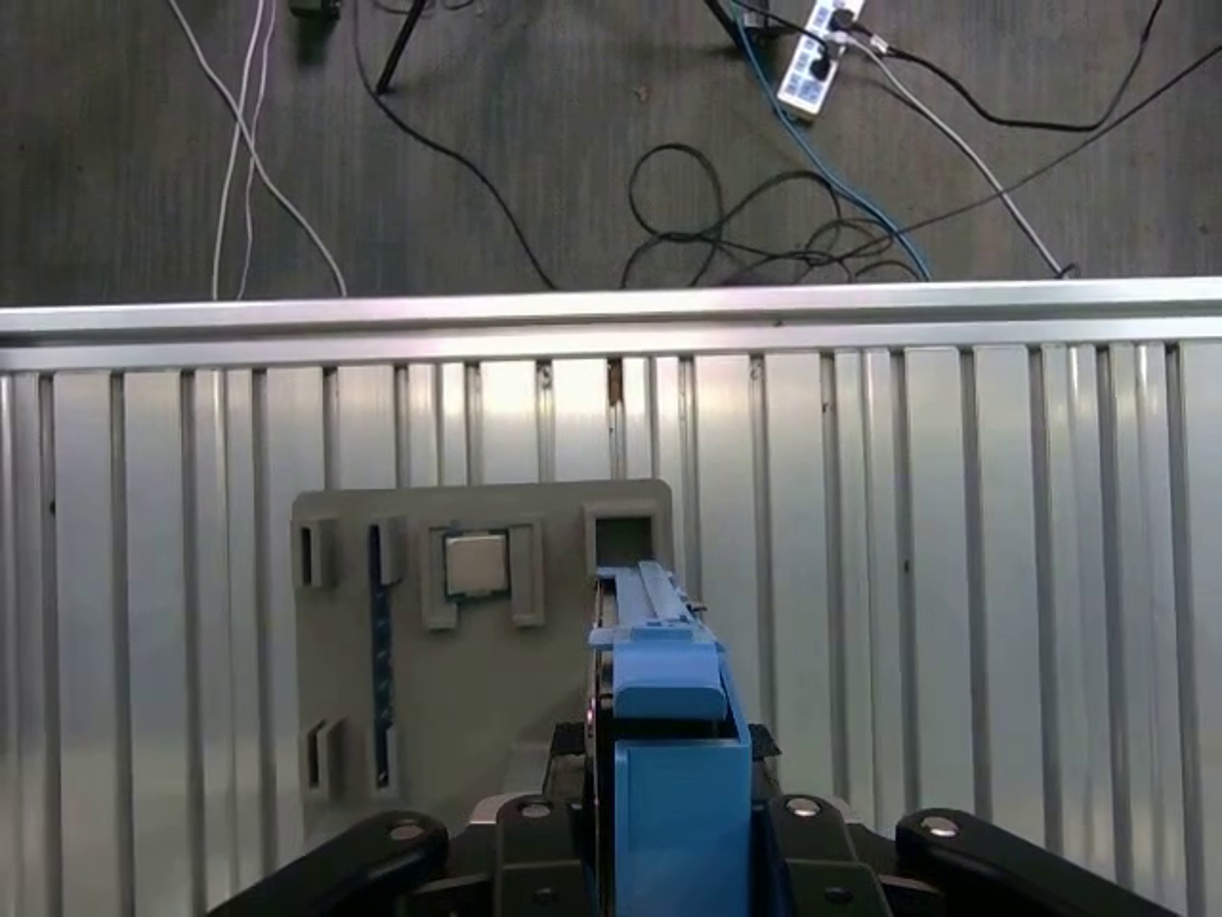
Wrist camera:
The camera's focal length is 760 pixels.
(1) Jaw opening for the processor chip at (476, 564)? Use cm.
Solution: 3.2
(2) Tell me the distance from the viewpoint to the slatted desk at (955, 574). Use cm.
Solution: 42.6
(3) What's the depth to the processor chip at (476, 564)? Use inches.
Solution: 16.0
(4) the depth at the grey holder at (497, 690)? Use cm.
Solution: 41.2
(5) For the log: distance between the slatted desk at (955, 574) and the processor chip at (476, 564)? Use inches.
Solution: 10.5
